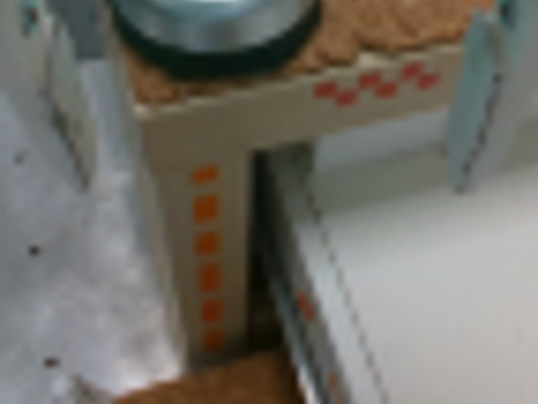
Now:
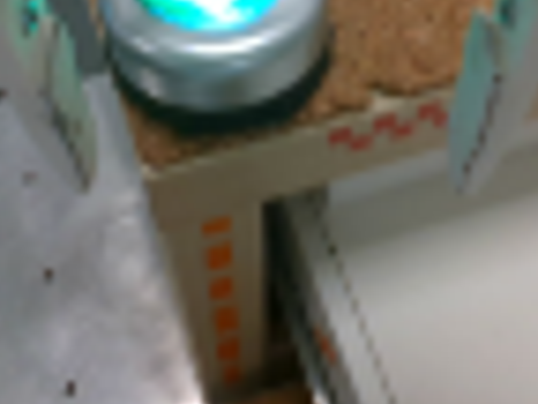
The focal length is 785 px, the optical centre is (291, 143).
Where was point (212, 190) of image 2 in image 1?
[203, 136]
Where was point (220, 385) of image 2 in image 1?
[201, 350]
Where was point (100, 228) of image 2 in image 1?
[90, 207]
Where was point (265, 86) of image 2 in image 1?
[258, 31]
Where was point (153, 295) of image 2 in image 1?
[138, 275]
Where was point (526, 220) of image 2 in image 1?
[503, 194]
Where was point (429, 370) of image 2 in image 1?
[402, 328]
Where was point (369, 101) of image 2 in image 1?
[356, 56]
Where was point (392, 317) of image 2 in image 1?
[369, 278]
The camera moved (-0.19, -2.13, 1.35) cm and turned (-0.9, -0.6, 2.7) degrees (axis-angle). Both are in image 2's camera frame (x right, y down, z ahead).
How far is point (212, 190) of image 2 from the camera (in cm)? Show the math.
In image 1: (203, 136)
Lens distortion: small
Corrected for the turn = (203, 136) rotated by (0.9, 0.6, -2.7) degrees = (211, 128)
Shift in y = 128 - 190 = -62 px
Pixels from centre = 128 - 143 = -15 px
Depth = (focal length * move down - pixels from centre * move ahead) / shift = (785 * (-2.13) - (-15) * 1.35) / (-62) = (-1672.05 - (-20.25)) / (-62) = -1651.8 / (-62) = 26.6 cm
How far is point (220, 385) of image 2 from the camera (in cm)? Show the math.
In image 1: (201, 350)
Lens distortion: small
Corrected for the turn = (201, 350) rotated by (0.9, 0.6, -2.7) degrees = (219, 340)
Shift in y = 340 - 385 = -45 px
Pixels from centre = 340 - 143 = 197 px
Depth = (focal length * move down - pixels from centre * move ahead) / shift = (785 * (-2.13) - 197 * 1.35) / (-45) = (-1672.05 - 265.95) / (-45) = -1938 / (-45) = 43.1 cm
